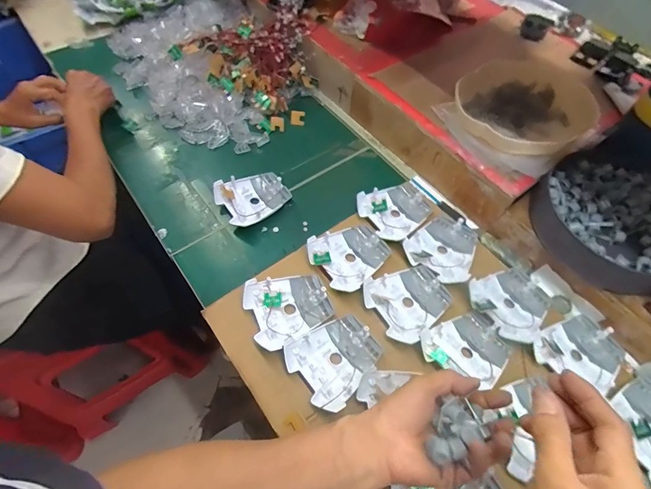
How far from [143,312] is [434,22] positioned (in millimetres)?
794

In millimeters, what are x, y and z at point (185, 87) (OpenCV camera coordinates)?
(-271, -303, 711)

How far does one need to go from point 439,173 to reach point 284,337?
371 mm

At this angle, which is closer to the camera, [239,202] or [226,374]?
[239,202]

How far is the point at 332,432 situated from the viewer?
0.337m

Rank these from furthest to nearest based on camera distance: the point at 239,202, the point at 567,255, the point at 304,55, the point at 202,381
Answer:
the point at 202,381 > the point at 304,55 > the point at 239,202 > the point at 567,255

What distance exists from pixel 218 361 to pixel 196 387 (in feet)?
0.317

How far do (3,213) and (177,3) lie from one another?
0.596 m

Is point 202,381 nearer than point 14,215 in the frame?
No

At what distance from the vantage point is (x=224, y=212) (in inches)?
23.94

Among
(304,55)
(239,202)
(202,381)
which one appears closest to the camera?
(239,202)

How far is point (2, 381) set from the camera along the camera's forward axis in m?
0.703

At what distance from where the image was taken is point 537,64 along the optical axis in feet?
2.042

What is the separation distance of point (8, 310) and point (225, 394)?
0.699m

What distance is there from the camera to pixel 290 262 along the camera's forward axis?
1.755ft

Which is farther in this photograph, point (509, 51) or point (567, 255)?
point (509, 51)

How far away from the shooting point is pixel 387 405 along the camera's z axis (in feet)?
1.121

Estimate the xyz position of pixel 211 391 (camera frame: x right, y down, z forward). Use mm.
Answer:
(-346, 448, 1123)

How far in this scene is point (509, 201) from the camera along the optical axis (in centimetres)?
53.6

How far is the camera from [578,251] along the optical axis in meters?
0.498

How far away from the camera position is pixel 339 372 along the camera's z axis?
1.515 feet

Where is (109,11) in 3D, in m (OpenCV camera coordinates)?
(-0.464, -0.501, 0.792)

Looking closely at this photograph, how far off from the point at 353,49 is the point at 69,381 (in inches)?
43.68
